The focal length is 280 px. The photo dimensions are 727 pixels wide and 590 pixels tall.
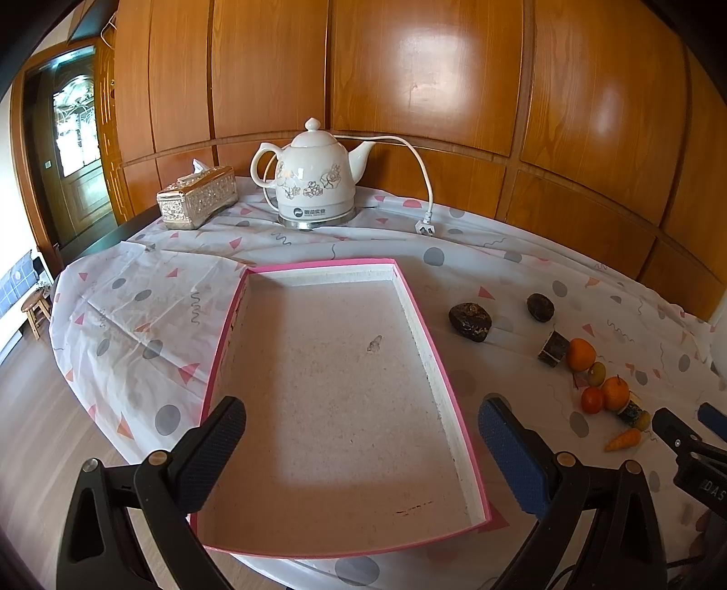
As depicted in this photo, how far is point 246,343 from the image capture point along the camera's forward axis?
0.874 ft

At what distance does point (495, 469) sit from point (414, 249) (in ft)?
1.00

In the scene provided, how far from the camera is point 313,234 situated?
17.17 inches

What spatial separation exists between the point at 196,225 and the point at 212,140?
1.114ft

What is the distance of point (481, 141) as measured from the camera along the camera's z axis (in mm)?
410

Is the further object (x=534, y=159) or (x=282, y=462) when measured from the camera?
(x=534, y=159)

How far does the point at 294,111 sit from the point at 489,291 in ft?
1.83

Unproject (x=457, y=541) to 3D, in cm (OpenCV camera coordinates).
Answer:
(6.7, 15.7, 13.8)

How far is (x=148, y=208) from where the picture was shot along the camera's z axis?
652mm

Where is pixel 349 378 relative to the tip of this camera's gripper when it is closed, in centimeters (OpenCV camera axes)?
(-1.0, 2.0, 11.1)

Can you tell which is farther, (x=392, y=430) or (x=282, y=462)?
(x=392, y=430)

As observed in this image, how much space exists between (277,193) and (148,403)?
1.327ft

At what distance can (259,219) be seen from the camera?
0.50 m

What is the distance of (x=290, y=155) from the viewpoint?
411 millimetres

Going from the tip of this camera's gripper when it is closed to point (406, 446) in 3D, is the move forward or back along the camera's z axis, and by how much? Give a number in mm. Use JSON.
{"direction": "forward", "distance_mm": 63}

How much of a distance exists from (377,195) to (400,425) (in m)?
0.47

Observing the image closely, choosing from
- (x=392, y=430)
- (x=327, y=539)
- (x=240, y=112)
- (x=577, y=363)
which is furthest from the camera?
(x=240, y=112)

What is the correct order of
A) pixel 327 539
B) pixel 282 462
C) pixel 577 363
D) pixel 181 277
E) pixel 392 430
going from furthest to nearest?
pixel 181 277 > pixel 577 363 > pixel 392 430 > pixel 282 462 > pixel 327 539

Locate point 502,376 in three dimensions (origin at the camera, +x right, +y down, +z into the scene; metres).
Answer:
(0.141, 0.061, 0.249)

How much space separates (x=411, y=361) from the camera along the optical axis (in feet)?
0.84

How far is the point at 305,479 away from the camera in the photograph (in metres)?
0.17

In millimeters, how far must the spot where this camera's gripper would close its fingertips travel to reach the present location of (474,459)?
101

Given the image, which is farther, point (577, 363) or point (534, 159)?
point (534, 159)

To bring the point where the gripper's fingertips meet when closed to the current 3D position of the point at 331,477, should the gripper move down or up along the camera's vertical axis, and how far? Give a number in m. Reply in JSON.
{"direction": "down", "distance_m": 0.080}

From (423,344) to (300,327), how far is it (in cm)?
12.6

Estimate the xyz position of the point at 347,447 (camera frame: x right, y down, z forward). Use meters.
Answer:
(-0.010, 0.098, 0.193)

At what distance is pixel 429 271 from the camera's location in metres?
0.38
